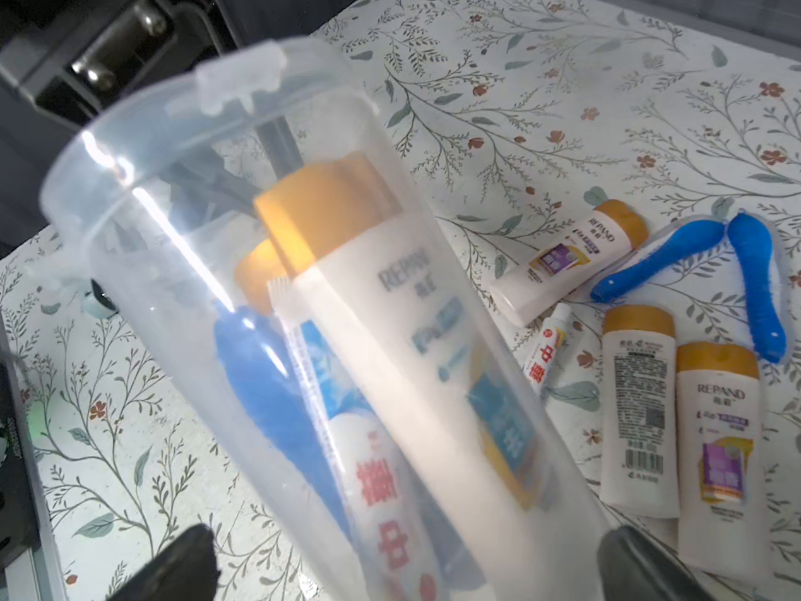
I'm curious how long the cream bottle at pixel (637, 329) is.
about 12.0 centimetres

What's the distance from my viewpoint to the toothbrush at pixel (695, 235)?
about 30.4 centimetres

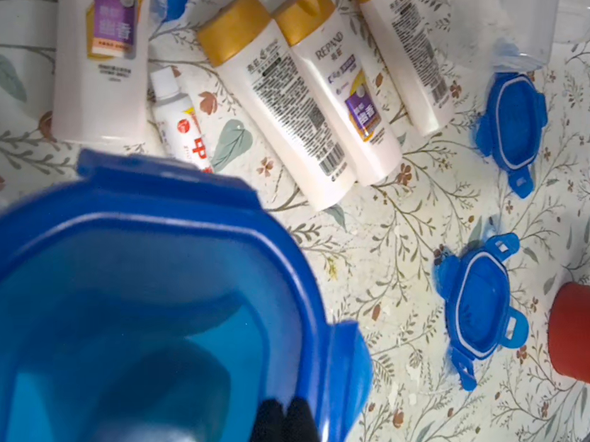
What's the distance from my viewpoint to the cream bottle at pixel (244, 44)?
about 23.9 centimetres

